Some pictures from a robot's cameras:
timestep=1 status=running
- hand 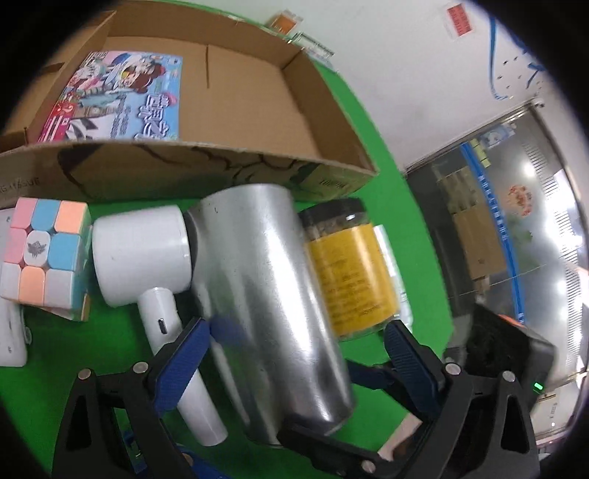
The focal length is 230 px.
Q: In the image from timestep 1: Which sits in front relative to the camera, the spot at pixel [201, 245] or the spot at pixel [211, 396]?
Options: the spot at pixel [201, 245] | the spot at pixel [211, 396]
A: the spot at pixel [201, 245]
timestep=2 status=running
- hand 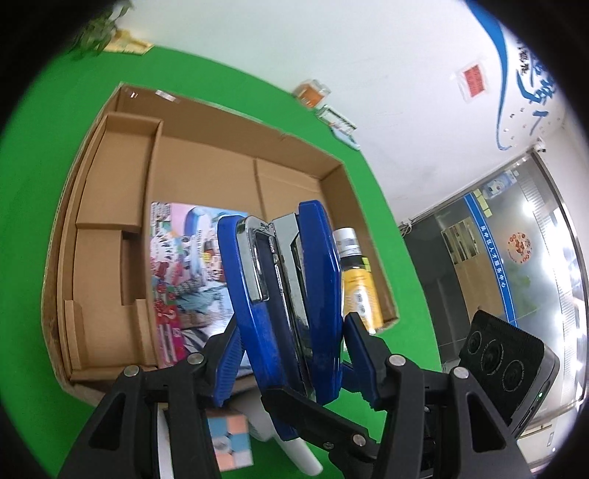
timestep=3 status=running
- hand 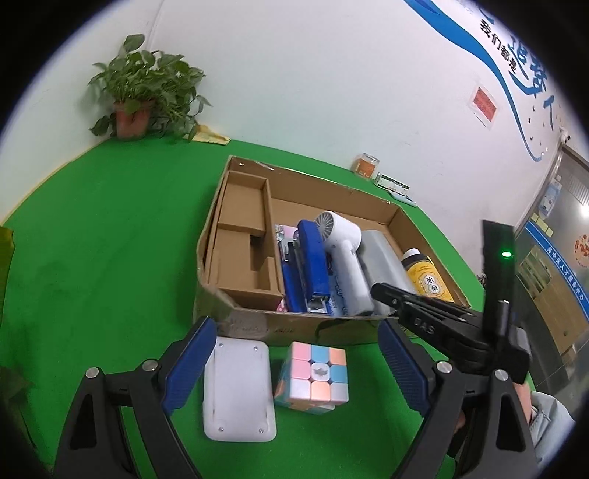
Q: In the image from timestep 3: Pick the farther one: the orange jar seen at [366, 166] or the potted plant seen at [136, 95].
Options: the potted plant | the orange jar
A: the orange jar
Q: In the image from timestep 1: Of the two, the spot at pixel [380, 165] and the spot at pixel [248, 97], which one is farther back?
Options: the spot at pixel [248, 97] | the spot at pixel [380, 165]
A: the spot at pixel [380, 165]
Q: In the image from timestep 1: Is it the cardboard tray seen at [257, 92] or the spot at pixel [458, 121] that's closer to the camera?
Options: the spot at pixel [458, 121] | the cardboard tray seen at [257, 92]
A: the cardboard tray seen at [257, 92]
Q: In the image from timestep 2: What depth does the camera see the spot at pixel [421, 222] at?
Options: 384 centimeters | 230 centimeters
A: 230 centimeters
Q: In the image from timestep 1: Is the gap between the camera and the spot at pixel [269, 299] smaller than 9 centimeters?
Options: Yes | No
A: No
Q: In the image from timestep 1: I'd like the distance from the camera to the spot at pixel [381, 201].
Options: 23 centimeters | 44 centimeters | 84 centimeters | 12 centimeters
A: 44 centimeters
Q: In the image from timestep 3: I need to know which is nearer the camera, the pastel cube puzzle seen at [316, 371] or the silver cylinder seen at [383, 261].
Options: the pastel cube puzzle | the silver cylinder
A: the pastel cube puzzle
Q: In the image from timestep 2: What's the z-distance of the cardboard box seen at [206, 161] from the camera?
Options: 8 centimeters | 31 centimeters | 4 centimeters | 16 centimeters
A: 31 centimeters
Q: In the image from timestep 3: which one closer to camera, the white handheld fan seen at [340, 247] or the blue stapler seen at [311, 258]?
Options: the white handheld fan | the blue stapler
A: the blue stapler
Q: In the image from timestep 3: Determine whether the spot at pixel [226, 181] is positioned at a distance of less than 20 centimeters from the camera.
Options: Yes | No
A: No
